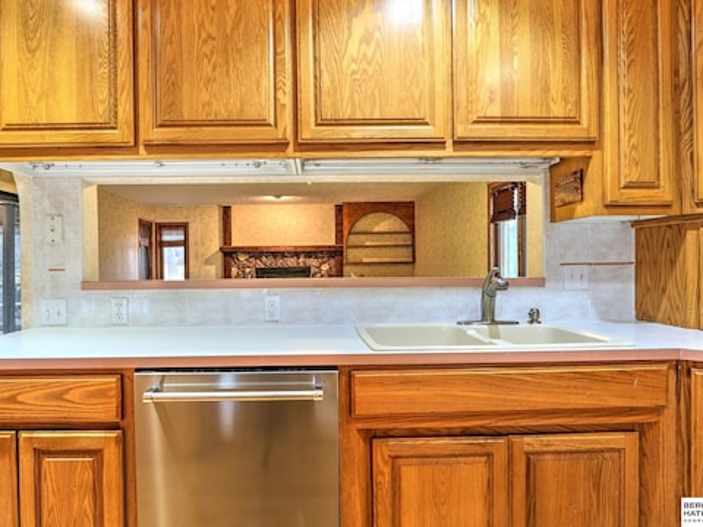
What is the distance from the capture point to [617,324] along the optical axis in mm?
2011

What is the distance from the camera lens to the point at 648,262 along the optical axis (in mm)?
2006

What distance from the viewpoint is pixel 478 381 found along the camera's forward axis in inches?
54.6

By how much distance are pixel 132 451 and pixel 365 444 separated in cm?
66

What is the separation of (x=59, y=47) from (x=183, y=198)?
3566mm

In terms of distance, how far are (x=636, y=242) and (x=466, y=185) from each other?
7.66 ft

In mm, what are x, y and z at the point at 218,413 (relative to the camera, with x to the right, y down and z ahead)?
(-370, 417, 1318)

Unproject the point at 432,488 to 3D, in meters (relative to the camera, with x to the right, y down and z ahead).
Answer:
(0.23, 0.63, 1.37)

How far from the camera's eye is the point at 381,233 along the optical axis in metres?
6.38

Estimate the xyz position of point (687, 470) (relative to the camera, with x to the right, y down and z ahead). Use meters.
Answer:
(0.97, 0.60, 1.45)

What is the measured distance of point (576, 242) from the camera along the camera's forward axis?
6.75 feet

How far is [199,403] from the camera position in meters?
1.31

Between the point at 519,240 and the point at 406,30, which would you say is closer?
the point at 406,30

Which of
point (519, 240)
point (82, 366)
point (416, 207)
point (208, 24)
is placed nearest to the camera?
point (82, 366)

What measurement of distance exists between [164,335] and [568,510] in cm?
139

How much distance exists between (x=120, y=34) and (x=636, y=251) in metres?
2.12

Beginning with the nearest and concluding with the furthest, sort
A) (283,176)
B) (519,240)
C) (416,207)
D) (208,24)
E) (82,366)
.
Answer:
(82,366) < (208,24) < (283,176) < (519,240) < (416,207)

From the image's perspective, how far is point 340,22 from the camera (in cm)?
156

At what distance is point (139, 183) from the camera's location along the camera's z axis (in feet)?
6.33

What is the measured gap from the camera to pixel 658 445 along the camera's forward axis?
145 centimetres

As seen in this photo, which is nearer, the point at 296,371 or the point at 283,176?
the point at 296,371

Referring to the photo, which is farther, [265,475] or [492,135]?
[492,135]

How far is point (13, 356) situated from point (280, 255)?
17.0 feet
